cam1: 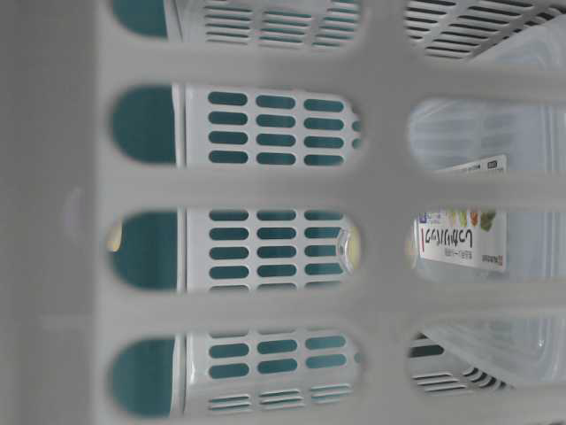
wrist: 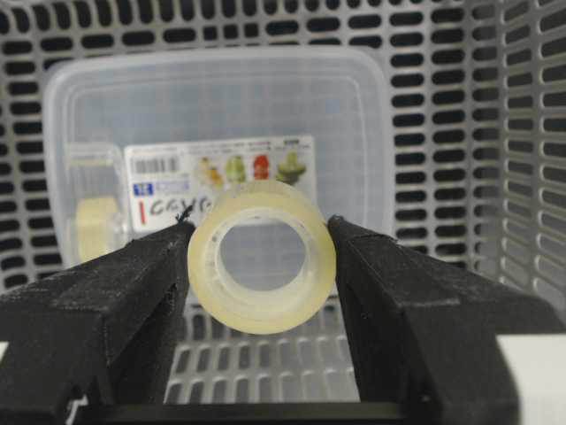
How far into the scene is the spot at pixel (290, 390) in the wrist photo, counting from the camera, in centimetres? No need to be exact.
37 centimetres
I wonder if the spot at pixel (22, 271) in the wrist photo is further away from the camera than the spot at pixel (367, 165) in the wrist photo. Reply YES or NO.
YES
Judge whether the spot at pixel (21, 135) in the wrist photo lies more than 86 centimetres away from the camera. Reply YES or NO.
NO
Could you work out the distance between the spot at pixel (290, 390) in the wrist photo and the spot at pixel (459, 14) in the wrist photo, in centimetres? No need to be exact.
29 centimetres
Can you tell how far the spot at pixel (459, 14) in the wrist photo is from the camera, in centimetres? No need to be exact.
40 centimetres
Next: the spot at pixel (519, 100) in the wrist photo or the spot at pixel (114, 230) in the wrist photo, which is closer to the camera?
the spot at pixel (114, 230) in the wrist photo
